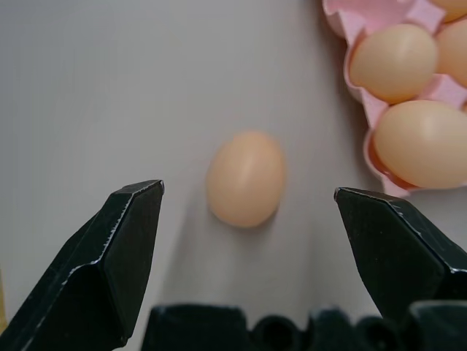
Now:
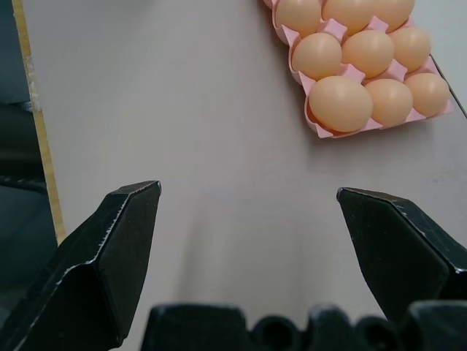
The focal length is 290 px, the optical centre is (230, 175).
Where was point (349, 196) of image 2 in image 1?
on the gripper
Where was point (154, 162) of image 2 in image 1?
hidden
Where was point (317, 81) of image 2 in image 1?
[390, 106]
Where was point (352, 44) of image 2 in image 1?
[453, 41]
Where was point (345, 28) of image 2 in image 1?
[442, 12]
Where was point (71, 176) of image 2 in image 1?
[22, 241]
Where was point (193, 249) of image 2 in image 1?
out of view
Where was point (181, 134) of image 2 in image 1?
[177, 179]
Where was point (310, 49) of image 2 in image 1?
[384, 53]
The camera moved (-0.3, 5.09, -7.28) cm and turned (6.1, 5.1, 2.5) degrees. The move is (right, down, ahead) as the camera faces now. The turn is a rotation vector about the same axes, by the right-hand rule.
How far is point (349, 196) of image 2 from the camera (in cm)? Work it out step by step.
Same point in image 1: it moves with the camera, so can't triangulate
Depth ≈ 9.4 cm
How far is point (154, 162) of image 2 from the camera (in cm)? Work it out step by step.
Same point in image 1: hidden, so can't triangulate
Depth ≈ 21.0 cm
